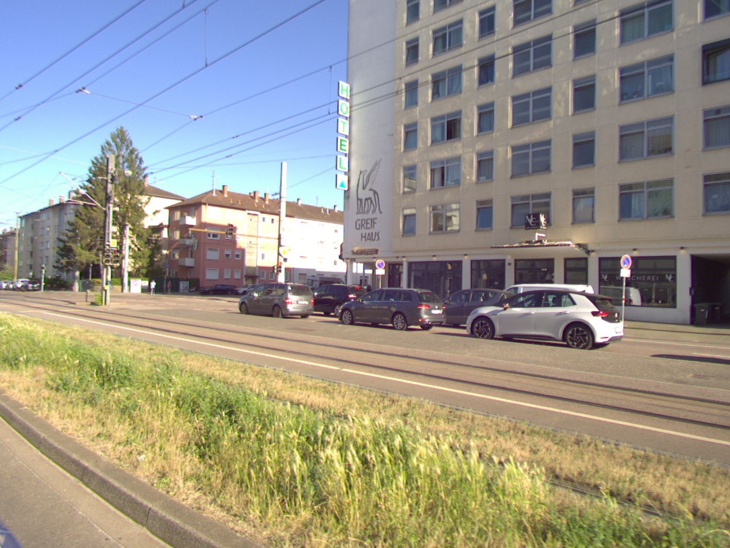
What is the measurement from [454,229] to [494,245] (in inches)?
109

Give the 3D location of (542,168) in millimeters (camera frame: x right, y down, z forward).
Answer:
(9569, -5519, 26592)

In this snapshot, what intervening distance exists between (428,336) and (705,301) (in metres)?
15.9

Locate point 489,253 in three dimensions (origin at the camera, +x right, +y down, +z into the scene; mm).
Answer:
(7323, -1155, 29251)

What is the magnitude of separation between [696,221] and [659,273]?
2.77 metres

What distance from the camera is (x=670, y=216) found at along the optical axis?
22333mm

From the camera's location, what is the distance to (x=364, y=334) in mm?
13521

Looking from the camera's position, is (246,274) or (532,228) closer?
(532,228)

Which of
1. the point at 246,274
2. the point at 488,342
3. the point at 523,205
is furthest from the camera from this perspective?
the point at 246,274

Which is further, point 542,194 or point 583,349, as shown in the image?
point 542,194

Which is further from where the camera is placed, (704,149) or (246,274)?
(246,274)

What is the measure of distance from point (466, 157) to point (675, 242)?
12.2 metres

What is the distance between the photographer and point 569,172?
25525mm

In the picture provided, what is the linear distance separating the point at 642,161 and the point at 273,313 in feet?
59.9

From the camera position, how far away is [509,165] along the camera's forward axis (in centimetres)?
2794

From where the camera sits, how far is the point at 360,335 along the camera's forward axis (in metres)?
13.4

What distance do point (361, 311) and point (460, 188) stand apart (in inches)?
567

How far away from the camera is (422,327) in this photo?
16889 mm

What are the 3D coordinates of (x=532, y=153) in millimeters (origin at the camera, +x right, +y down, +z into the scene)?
(9184, -6445, 27099)

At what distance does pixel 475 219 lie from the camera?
2949cm

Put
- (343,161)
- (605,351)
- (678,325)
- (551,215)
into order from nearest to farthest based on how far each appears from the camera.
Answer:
(605,351) → (678,325) → (551,215) → (343,161)

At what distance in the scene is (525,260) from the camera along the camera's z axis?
29281 millimetres

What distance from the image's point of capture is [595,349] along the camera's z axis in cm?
1079
